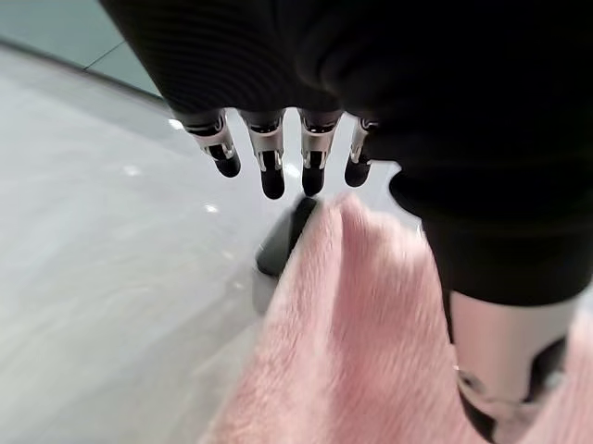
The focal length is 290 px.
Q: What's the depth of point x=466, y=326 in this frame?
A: Around 7.1 cm.
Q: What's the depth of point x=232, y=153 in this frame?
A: Around 16.1 cm.
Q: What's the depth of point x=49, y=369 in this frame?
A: Around 17.3 cm.
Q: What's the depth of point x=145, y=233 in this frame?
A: Around 22.6 cm.
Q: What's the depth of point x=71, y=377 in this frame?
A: Around 17.2 cm.
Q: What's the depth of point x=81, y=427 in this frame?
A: Around 16.1 cm.
